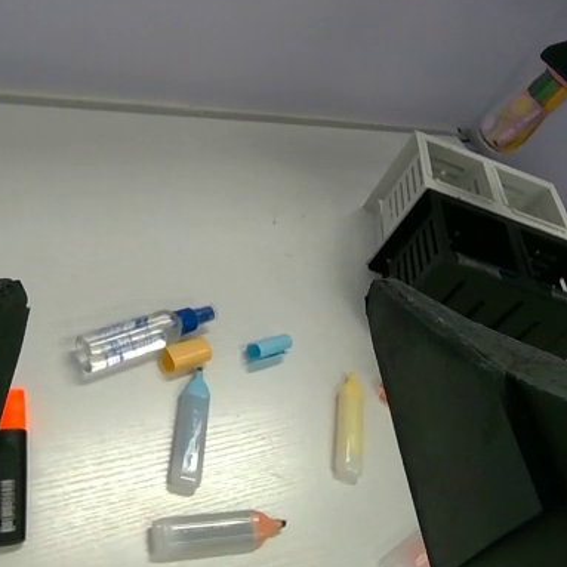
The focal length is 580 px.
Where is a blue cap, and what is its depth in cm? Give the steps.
Location: (274, 347)
Edges: (247, 354), (293, 342)
Span in the image = √((293 − 247)² + (354 − 342)²) = 48 px
Physical span ≈ 4.6 cm
Depth = focal length × physical span ÷ span in the image = 580 × 4.6 ÷ 48 = 55.6 cm
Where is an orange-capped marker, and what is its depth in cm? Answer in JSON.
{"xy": [8, 472], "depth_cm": 38.8}
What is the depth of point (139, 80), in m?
0.770
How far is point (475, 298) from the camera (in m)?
0.546
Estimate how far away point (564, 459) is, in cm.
6.8
